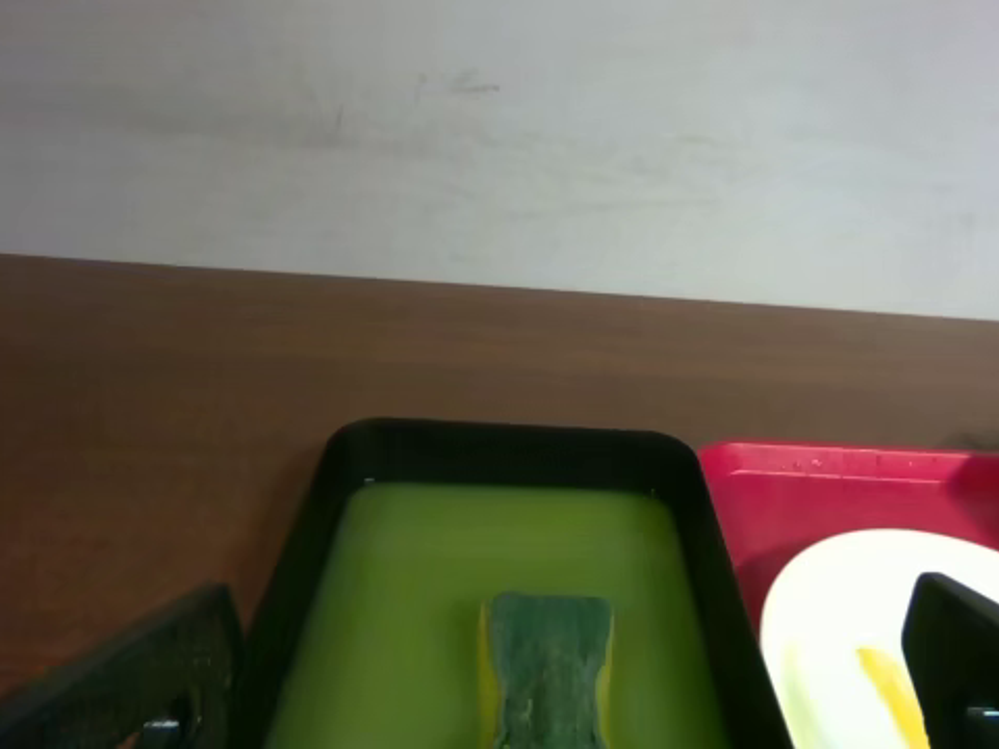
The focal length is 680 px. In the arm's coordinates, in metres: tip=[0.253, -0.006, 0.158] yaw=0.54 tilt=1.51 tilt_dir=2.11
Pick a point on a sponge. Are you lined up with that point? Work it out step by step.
Sponge: pixel (546, 633)
Spot straight below the gripper: below the picture
Offset right in the picture ≈ 0.002 m
Offset up in the picture ≈ 0.110 m
Picture right, in the arm's axes = (cos(yaw), sin(yaw)) = (cos(0.54), sin(0.54)) = (0.858, 0.514)
Picture up, in the arm's axes = (-sin(yaw), cos(yaw)) = (-0.514, 0.858)
Move = offset right × picture right + offset up × picture up = 0.002 × (0.858, 0.514) + 0.110 × (-0.514, 0.858) = (-0.055, 0.095) m
Goal = tip + move = (0.253, -0.006) + (-0.055, 0.095) = (0.198, 0.089) m
Distance to move = √((-0.055)² + 0.095²) = 0.110 m
Lined up (within 0.02 m)? 0.110 ≥ 0.02, so no
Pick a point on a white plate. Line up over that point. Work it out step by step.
White plate: pixel (837, 600)
Spot straight below the gripper: below the picture
Offset right in the picture ≈ 0.139 m
Offset up in the picture ≈ 0.158 m
Picture right, in the arm's axes = (cos(yaw), sin(yaw)) = (cos(0.54), sin(0.54)) = (0.858, 0.514)
Picture up, in the arm's axes = (-sin(yaw), cos(yaw)) = (-0.514, 0.858)
Move = offset right × picture right + offset up × picture up = 0.139 × (0.858, 0.514) + 0.158 × (-0.514, 0.858) = (0.038, 0.207) m
Goal = tip + move = (0.253, -0.006) + (0.038, 0.207) = (0.291, 0.201) m
Distance to move = √(0.038² + 0.207²) = 0.210 m
Lined up before the move (within 0.02 m)? 0.210 ≥ 0.02, so no
